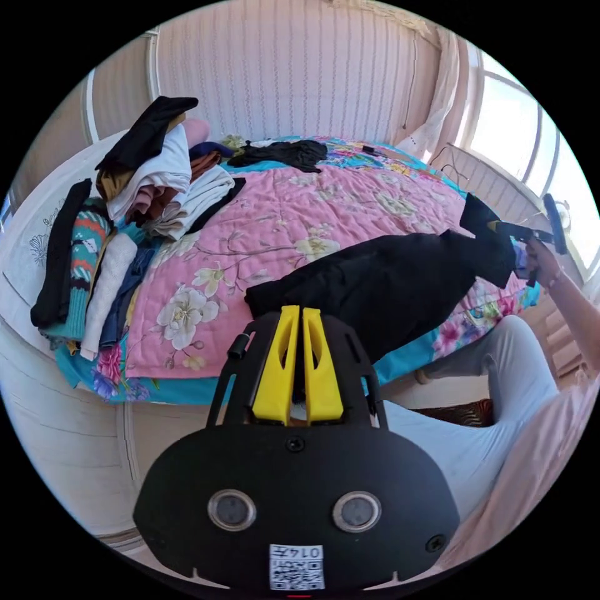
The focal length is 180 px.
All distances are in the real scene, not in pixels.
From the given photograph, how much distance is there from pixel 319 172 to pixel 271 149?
585 mm

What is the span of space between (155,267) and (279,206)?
1.543 ft

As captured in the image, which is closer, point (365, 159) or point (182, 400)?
point (182, 400)

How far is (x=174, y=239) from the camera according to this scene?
50.9 centimetres

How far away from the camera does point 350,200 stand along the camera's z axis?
0.65 m

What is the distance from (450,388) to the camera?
0.89 meters

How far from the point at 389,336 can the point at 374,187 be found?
0.78 metres

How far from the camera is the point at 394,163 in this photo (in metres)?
1.07

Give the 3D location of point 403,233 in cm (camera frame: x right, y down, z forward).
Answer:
(36.3, -26.2, 53.8)

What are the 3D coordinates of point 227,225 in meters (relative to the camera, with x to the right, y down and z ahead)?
(-0.252, -0.278, 0.534)

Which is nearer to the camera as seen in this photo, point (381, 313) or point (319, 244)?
point (381, 313)

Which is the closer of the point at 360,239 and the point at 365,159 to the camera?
the point at 360,239

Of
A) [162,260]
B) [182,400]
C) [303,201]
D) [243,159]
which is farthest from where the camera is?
[243,159]

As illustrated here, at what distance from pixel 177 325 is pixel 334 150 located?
165.1 cm

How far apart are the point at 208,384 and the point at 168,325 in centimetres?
16.6

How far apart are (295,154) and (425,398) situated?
72.10 inches

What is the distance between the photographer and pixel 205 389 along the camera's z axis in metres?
0.34

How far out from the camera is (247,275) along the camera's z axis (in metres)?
0.41

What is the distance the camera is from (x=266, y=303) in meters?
0.34

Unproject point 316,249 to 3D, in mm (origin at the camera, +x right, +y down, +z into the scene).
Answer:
(40, -155, 463)

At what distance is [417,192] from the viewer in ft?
2.46

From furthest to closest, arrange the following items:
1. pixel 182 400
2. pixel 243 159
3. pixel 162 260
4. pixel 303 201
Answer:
pixel 243 159
pixel 303 201
pixel 162 260
pixel 182 400

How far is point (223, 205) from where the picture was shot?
1.961 feet
